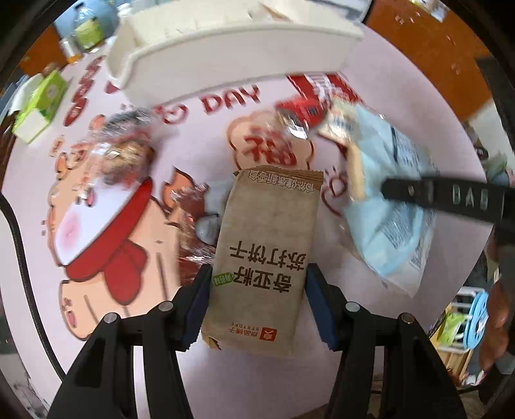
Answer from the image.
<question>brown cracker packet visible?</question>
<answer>Yes.</answer>
